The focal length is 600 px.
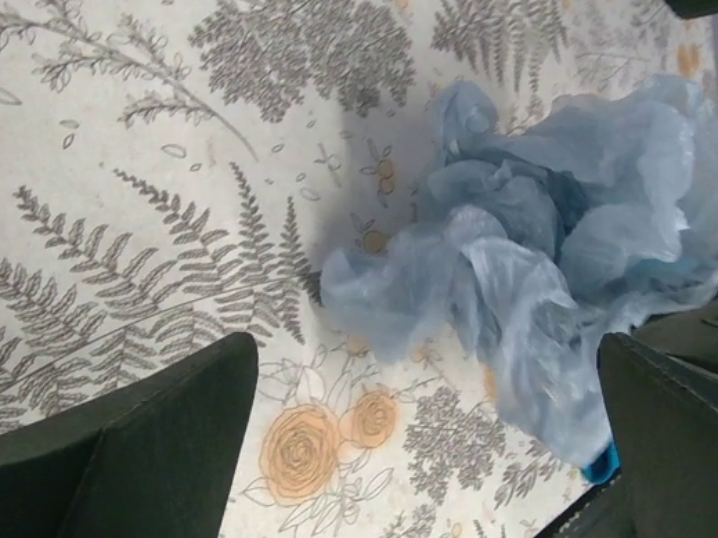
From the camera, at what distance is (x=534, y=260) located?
0.21 meters

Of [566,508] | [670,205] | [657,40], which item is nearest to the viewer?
[670,205]

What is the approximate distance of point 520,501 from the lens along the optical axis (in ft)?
1.16

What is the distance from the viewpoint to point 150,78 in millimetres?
217

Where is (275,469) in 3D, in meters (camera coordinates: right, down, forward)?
(-0.032, 0.080, 0.244)

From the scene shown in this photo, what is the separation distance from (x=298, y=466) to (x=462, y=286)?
0.10 meters

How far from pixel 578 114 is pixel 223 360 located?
16.2 centimetres

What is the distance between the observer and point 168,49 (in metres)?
0.22

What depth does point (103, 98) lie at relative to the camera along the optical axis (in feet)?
0.68

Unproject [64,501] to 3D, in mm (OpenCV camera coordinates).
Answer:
(-35, 28, 77)

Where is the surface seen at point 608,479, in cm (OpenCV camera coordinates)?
(17.7, 15.0, 40.3)

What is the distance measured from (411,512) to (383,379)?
70 mm

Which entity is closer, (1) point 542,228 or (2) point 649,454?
(2) point 649,454

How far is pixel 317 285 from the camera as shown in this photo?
260 mm

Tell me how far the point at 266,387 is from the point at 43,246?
9.3cm

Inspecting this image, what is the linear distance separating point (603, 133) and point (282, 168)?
0.420 feet

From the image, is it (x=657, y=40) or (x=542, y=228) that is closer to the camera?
(x=542, y=228)

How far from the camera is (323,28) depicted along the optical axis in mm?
268

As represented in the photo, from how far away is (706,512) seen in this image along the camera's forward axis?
0.279 ft

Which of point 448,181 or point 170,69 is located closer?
point 170,69

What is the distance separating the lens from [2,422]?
0.608 ft

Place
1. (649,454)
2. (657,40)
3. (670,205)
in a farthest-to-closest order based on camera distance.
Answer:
1. (657,40)
2. (670,205)
3. (649,454)

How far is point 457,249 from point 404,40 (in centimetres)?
13.6
